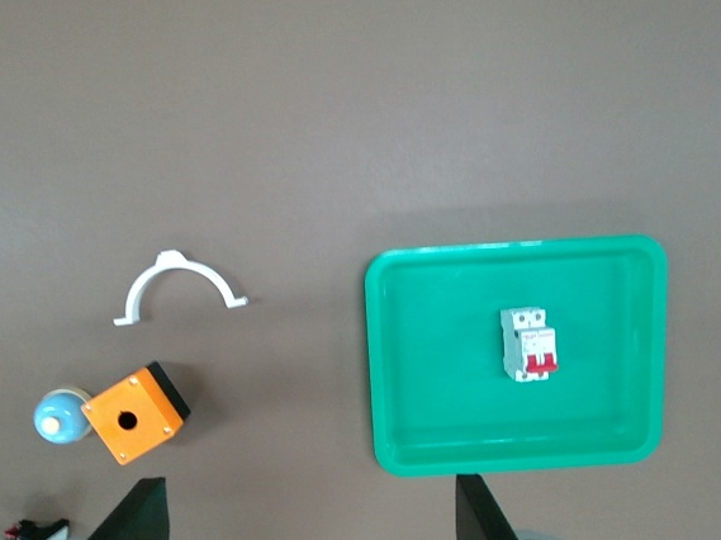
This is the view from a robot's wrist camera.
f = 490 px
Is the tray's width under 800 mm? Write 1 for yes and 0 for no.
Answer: 1
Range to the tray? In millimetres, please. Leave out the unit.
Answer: 587
